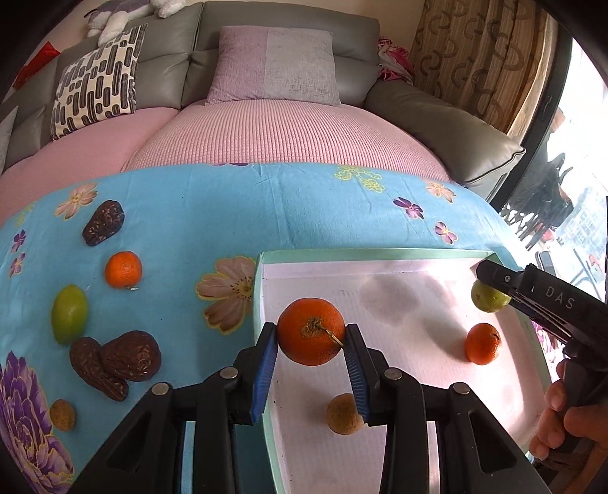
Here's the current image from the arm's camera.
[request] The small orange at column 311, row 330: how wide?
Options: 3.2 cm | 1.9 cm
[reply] 3.2 cm
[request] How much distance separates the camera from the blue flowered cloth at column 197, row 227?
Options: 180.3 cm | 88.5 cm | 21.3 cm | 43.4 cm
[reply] 21.3 cm
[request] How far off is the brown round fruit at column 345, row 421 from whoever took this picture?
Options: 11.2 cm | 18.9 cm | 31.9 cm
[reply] 11.2 cm
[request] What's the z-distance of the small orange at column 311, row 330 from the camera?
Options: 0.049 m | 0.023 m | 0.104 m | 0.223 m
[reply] 0.104 m
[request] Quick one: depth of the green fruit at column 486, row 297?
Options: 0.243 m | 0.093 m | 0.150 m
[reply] 0.150 m
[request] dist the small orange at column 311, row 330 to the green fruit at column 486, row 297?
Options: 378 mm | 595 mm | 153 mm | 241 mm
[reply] 153 mm
